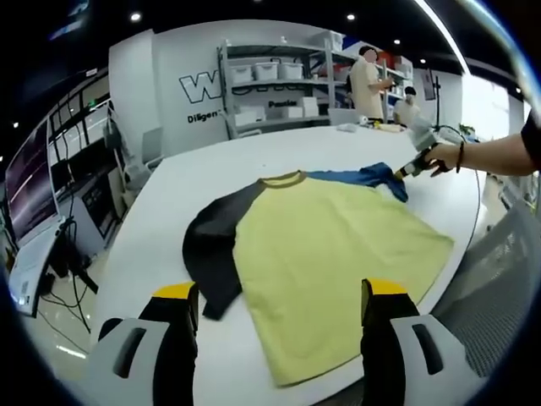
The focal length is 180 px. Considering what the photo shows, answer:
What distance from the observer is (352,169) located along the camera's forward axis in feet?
1.707

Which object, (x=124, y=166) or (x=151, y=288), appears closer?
(x=151, y=288)

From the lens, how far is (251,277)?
8.98 inches

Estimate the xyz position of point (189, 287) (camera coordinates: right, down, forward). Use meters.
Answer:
(-0.051, 0.051, 0.092)

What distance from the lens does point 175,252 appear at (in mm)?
288

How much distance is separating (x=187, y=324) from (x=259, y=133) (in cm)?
214.5

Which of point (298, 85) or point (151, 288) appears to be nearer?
point (151, 288)

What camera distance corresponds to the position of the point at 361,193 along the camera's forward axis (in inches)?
15.21

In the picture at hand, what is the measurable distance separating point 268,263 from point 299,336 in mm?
116

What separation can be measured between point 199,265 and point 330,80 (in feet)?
9.227

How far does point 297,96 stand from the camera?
2.676 m

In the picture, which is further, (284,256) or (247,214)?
(247,214)

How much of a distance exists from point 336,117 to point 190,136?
6.627 feet

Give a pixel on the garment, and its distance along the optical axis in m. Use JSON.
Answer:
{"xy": [325, 245], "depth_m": 0.271}

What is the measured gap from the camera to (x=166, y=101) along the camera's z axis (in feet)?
6.272

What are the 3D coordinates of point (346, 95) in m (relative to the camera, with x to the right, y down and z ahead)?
(1.410, -2.106, 2.846)

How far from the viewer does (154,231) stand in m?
0.345

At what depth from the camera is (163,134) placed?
210.2cm
